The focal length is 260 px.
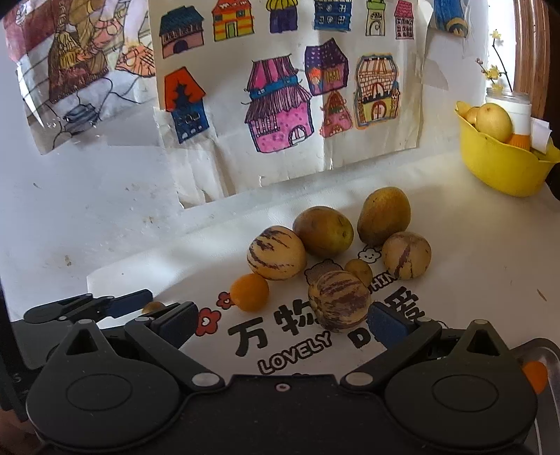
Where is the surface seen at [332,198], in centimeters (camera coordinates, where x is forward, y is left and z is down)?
(34.2, -6.6, -5.6)

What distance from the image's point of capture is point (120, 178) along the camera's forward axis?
254 millimetres

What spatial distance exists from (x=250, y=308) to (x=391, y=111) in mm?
317

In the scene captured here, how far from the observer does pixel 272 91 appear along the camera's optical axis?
9.94 inches

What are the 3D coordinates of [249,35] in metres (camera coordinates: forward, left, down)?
(0.201, 0.033, -0.206)

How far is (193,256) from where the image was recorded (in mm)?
297

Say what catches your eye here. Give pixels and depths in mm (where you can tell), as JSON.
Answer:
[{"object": "striped fruit", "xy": [338, 301], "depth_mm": 185}, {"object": "metal tray", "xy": [546, 350]}, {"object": "yellow bowl", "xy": [501, 168], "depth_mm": 268}, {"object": "orange", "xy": [249, 292], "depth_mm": 225}]

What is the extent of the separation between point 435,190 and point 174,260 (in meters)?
0.37

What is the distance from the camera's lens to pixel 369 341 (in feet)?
0.67

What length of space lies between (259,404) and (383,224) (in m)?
0.23

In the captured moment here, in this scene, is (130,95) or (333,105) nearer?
(130,95)

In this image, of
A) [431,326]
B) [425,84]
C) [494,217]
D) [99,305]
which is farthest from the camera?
[425,84]

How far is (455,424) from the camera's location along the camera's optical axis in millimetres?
35

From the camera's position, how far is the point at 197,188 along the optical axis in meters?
0.28

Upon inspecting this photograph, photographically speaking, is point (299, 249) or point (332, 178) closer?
point (299, 249)

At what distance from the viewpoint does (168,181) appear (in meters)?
0.28

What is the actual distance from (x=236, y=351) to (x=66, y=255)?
281 millimetres

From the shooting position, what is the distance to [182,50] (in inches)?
7.40
